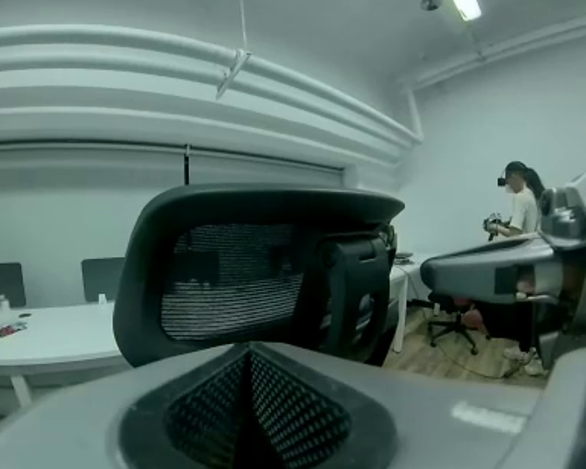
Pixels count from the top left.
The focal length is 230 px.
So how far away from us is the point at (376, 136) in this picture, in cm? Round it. 215 centimetres
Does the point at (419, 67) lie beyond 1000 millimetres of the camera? yes
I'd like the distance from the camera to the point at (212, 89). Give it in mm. 1311 millimetres
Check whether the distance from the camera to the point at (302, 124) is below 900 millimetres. no
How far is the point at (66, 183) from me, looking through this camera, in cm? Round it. 95 centimetres
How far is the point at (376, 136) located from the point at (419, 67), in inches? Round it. 51 inches
